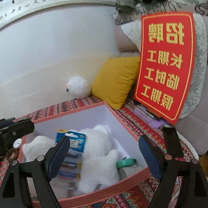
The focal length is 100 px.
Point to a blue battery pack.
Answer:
(73, 145)

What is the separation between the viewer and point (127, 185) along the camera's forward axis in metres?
0.184

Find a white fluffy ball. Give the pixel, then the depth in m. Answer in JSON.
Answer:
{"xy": [78, 87], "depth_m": 0.798}

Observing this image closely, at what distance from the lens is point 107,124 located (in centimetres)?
46.4

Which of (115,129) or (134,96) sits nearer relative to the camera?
(115,129)

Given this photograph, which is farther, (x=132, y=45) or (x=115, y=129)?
(x=132, y=45)

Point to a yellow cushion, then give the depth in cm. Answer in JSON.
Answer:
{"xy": [114, 81], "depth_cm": 70.1}

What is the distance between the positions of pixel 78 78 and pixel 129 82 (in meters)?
0.414

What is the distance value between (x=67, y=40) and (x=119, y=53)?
1.602ft

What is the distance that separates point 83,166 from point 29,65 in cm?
83.2

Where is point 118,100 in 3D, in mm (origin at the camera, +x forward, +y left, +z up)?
(671, -95, 24)

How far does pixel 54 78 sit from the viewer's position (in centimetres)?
77.0

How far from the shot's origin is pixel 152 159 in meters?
0.072

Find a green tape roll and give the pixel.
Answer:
(124, 162)

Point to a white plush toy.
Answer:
(100, 146)

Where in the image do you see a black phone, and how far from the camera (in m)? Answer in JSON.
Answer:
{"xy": [172, 141], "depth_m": 0.375}

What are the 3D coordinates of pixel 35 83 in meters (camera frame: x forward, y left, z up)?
(0.707, 0.565, 0.176)

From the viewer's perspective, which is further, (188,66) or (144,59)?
(144,59)

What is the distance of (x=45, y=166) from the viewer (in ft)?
0.194

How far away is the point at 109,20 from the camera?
74.1 centimetres

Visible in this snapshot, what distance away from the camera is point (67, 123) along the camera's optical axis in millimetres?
419

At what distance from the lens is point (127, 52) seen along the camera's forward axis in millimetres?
814

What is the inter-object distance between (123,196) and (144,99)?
0.513 metres
